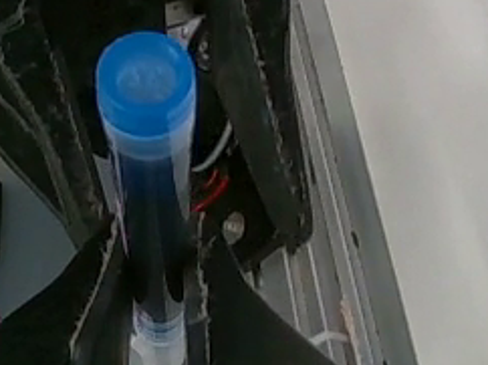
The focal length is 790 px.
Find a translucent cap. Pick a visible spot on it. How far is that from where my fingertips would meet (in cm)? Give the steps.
Where the fingertips would meet: at (162, 231), depth ~ 14.9 cm
Translucent cap: at (144, 69), depth ~ 9.5 cm
Ahead = object depth - fingertip depth = 9.5 - 14.9 = -5.4 cm
Right of the fingertips ~ 0.0 cm
Down from the fingertips ~ -2.5 cm
Distance = sqrt(ahead**2 + right**2 + down**2) = sqrt((-5.4)**2 + 0.0**2 + (-2.5)**2) = 6.0 cm
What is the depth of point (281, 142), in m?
0.185
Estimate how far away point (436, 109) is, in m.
0.380
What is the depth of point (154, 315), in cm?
14.9
